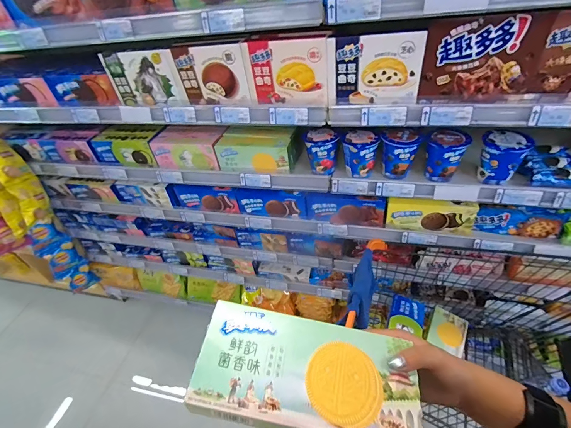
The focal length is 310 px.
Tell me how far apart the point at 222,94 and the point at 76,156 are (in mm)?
672

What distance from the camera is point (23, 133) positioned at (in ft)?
3.67

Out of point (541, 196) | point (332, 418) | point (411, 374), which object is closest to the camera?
point (332, 418)

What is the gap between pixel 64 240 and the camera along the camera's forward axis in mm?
1443

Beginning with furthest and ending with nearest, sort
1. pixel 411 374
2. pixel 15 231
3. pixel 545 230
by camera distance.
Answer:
pixel 15 231 > pixel 545 230 > pixel 411 374

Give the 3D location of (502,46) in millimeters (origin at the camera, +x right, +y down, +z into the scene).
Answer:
(397, -308, 560)

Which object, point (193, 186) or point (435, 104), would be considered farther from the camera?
point (193, 186)

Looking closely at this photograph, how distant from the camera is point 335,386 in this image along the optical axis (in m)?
0.28

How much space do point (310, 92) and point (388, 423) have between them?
24.69 inches

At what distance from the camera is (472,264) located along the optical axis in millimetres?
931

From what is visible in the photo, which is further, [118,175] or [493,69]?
[118,175]

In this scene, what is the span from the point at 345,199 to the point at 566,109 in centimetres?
49.4

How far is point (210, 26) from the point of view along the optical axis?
62.7 centimetres

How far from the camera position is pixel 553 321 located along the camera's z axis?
1035 mm

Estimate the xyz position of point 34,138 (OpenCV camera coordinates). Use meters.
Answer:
(-0.909, -0.273, 1.108)

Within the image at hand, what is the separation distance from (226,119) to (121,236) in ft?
2.90

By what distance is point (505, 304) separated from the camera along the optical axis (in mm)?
1018

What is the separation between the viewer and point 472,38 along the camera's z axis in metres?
0.56

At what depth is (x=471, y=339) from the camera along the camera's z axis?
994 millimetres

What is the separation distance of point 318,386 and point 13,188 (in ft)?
4.20

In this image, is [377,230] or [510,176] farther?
[377,230]

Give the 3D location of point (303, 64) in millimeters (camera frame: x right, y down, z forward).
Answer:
(39, -321, 656)

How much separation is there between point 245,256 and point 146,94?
66.1 cm
